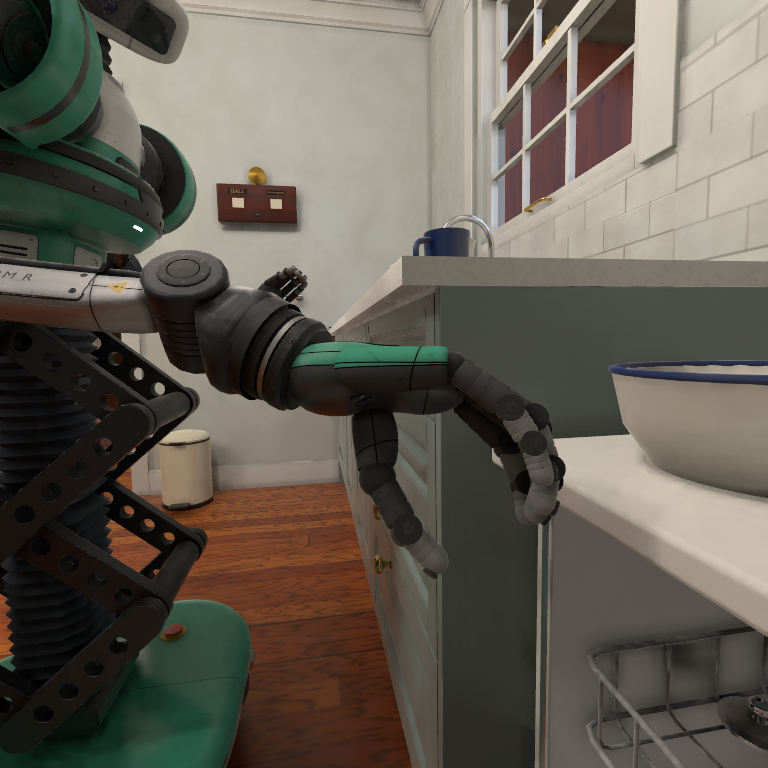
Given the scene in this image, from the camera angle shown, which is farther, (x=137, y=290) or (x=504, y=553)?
(x=504, y=553)

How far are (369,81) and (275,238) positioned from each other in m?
1.043

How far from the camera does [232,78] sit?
2.334 m

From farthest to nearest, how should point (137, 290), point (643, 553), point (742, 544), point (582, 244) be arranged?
point (582, 244)
point (137, 290)
point (643, 553)
point (742, 544)

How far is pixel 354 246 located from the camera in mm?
2516

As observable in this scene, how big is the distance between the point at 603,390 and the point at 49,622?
818 millimetres

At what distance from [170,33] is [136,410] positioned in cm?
54.7

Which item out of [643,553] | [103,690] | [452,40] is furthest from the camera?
[452,40]

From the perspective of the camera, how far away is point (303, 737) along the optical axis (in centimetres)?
90.6

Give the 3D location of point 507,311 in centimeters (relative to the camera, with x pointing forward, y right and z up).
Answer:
(46.8, 13.4, 7.9)

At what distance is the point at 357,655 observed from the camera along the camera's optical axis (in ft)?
3.751

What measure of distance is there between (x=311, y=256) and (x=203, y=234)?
59.5 centimetres

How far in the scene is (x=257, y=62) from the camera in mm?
2348

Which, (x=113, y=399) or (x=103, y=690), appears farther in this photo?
(x=113, y=399)

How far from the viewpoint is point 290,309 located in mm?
263

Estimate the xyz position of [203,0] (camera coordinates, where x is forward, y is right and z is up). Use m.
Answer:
(2.255, -0.945, 2.007)

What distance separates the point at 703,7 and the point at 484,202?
108.7cm

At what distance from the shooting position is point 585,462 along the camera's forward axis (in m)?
0.352

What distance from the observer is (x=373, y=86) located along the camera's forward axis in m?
2.458

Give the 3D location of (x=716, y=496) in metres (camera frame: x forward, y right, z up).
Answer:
(0.271, 0.209, -0.071)

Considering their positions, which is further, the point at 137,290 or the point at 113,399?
the point at 113,399

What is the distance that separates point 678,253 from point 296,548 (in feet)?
5.253

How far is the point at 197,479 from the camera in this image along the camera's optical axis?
220.8 centimetres
